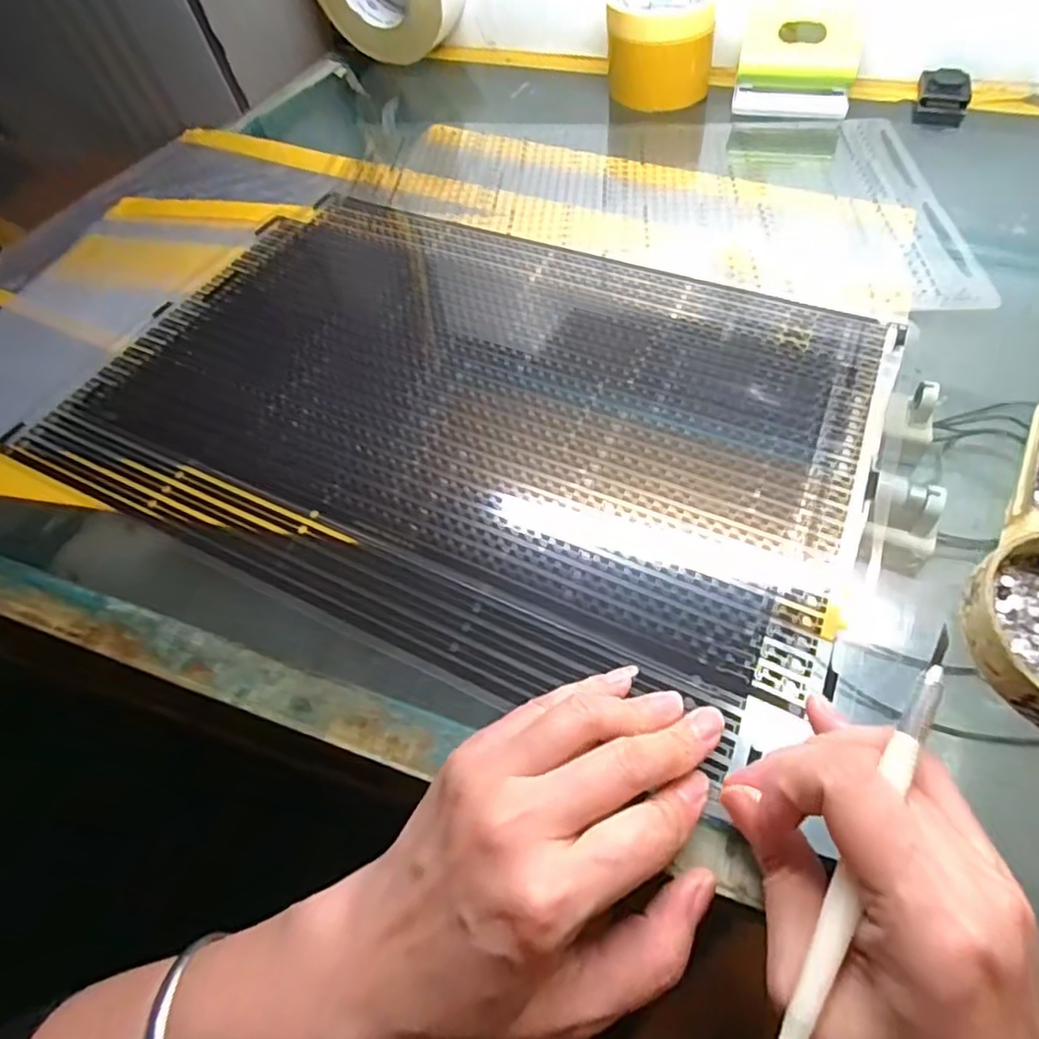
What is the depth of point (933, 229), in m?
0.432
